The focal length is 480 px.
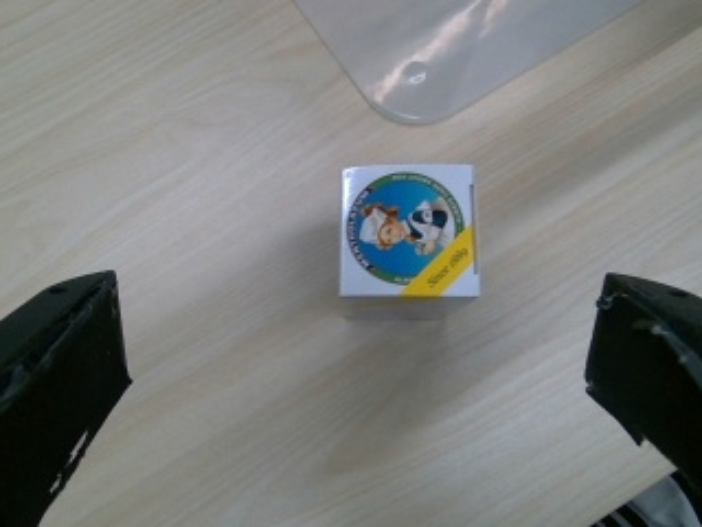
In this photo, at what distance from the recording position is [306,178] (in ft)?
0.76

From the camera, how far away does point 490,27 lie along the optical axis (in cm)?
24.7

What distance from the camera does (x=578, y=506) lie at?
197 millimetres

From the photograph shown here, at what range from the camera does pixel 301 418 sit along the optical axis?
0.21 metres

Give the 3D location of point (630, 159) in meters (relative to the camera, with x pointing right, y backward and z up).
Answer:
(0.128, -0.230, 0.048)

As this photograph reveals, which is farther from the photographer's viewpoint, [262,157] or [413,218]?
[262,157]

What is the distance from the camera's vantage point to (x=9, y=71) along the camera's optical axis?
0.25 metres

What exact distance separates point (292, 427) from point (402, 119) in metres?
0.15

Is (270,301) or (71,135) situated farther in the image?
(71,135)

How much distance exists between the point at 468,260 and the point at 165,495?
162 mm

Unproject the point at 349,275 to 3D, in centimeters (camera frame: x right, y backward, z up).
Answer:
(-0.1, -15.5, -0.4)

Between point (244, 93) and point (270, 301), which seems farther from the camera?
point (244, 93)

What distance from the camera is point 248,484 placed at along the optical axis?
0.20 m

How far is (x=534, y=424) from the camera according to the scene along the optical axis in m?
0.20

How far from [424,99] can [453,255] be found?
0.12 metres

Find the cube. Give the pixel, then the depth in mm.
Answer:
(411, 231), 156 mm

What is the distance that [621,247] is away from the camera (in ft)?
0.72

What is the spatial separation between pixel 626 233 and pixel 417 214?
120 mm
